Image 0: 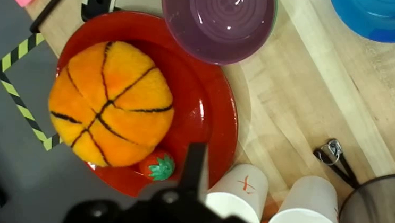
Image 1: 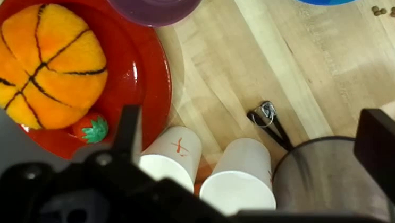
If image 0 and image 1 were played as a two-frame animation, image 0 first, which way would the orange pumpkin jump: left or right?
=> left
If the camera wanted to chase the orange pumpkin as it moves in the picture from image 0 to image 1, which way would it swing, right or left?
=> left
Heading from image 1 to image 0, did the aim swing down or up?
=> up
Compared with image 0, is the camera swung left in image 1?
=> no
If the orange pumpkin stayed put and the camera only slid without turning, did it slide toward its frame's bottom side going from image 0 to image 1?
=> yes
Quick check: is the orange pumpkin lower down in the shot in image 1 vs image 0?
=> no
